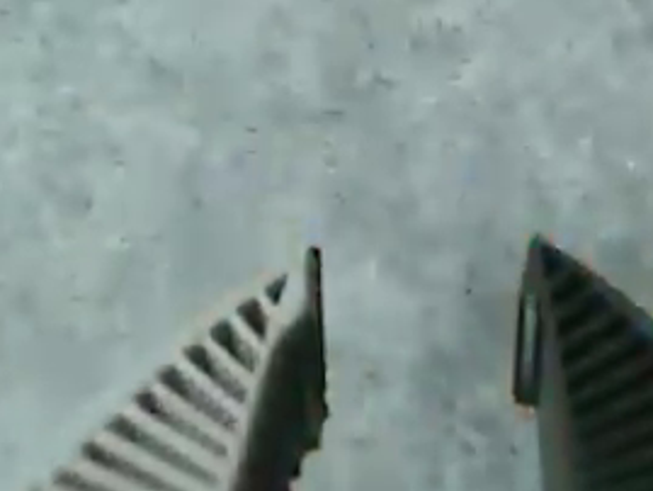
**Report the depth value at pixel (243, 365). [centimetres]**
11.1 cm

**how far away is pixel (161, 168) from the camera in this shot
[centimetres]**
17.0 cm

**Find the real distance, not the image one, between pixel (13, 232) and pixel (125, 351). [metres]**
0.025 m

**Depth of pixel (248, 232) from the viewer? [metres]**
0.167 m

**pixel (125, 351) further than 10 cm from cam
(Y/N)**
Y

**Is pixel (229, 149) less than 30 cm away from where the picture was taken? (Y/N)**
Y

